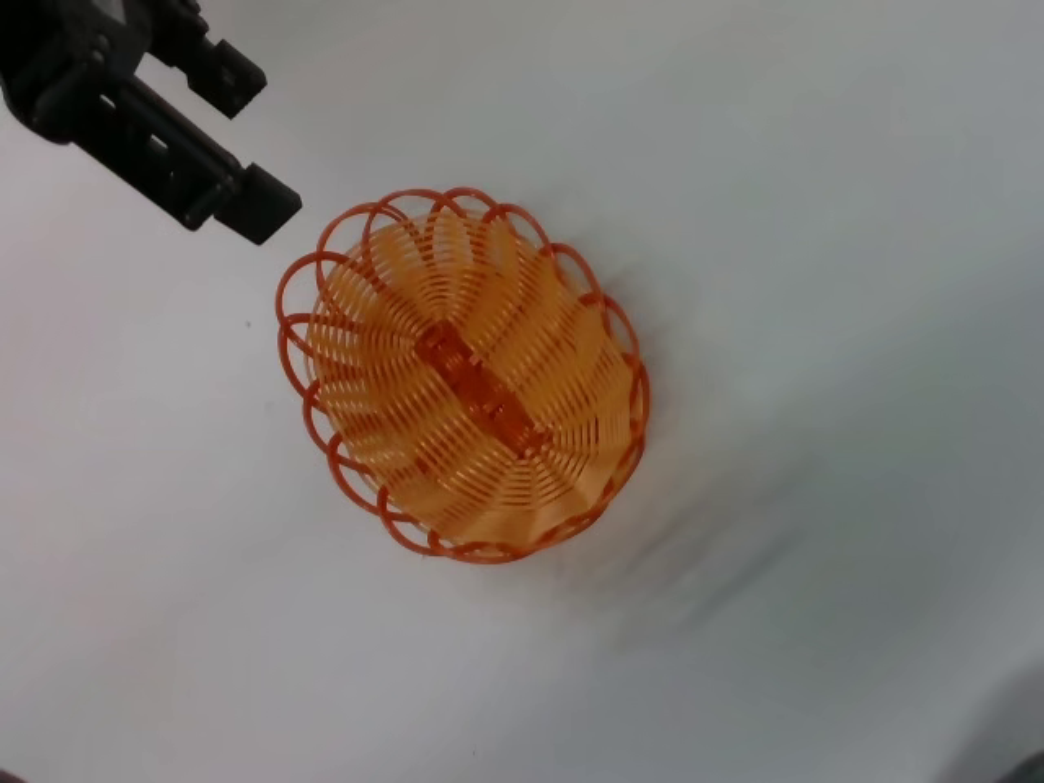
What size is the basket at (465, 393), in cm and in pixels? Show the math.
Physical size ~ 14.5 cm
Opposite edges: (380, 201), (552, 545)
Apparent size = sqrt((552 - 380)**2 + (545 - 201)**2) = 385 px
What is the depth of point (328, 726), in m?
0.366
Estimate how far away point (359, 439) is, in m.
0.338
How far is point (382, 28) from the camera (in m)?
0.407
